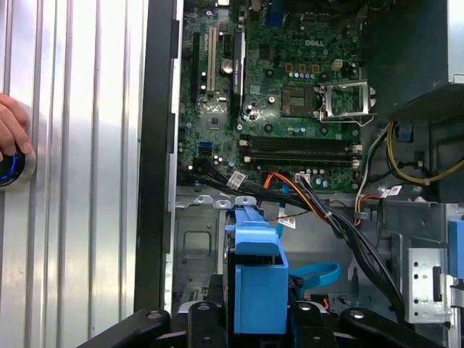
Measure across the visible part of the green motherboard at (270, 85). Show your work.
Physical span: about 20.1 cm
Opposite edges: (267, 171), (273, 25)
Span in the image = sqrt((273 - 267)^2 + (171 - 25)^2) = 146 px
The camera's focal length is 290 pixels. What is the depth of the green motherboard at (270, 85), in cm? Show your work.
Depth = focal length * physical span / span in the image = 290 * 20.1 / 146 = 39.9 cm
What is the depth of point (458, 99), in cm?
28.7
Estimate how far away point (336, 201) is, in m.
0.387
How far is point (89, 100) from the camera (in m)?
0.391
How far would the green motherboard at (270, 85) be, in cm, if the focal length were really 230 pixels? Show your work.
Depth = focal length * physical span / span in the image = 230 * 20.1 / 146 = 31.7 cm
